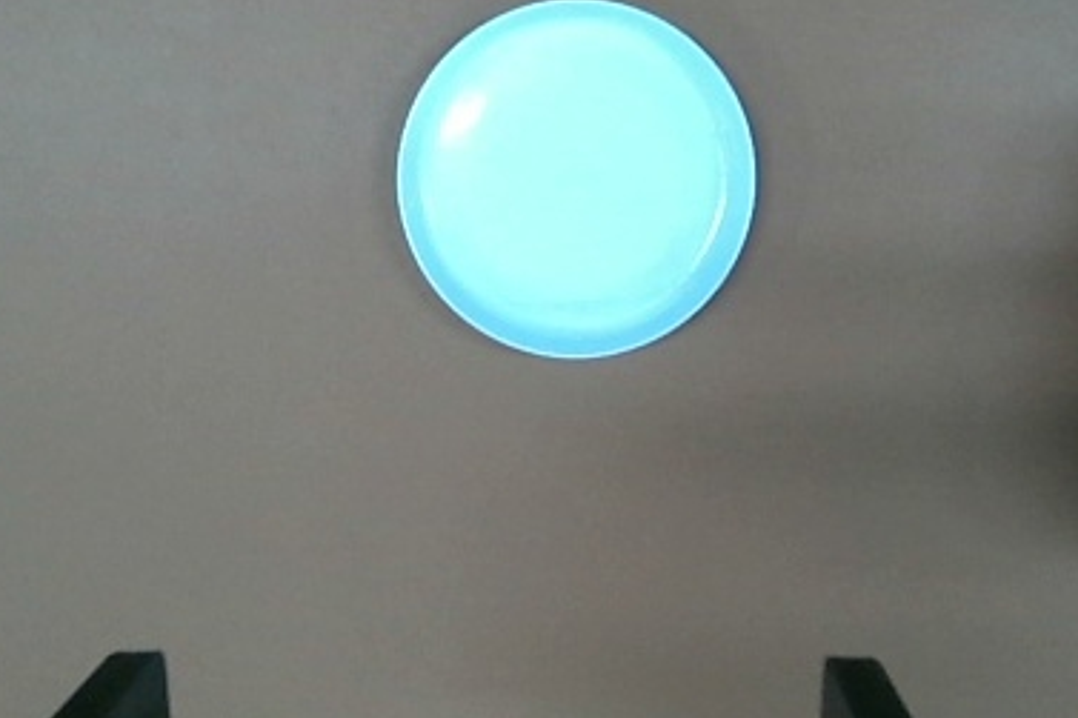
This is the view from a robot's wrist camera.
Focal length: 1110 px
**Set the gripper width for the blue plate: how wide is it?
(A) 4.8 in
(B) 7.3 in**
(B)

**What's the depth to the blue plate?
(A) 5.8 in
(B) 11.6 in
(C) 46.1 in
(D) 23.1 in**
(D)

